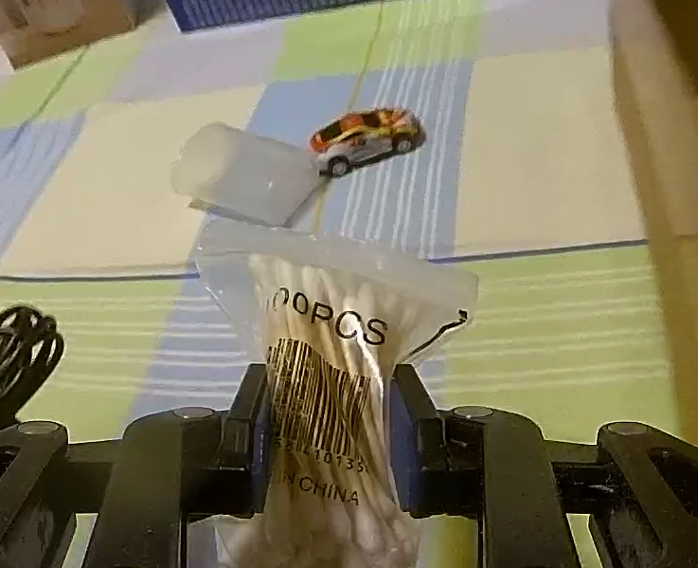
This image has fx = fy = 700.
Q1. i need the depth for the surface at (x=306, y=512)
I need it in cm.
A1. Its depth is about 12.8cm.

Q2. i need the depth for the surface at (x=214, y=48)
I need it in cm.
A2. Its depth is about 53.9cm.

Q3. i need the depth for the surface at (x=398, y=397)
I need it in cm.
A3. Its depth is about 12.2cm.

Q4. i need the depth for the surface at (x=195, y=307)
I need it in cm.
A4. Its depth is about 36.3cm.

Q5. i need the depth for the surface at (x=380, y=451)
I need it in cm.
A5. Its depth is about 13.2cm.

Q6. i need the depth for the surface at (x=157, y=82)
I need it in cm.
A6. Its depth is about 52.6cm.

